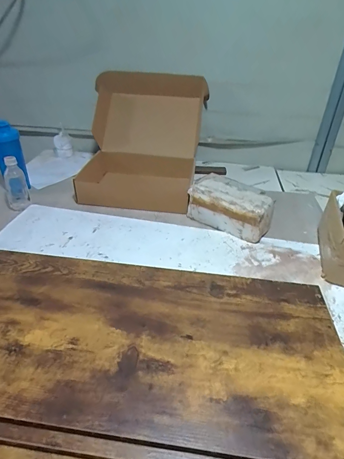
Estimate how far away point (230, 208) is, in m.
0.81
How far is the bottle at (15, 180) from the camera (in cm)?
89.1
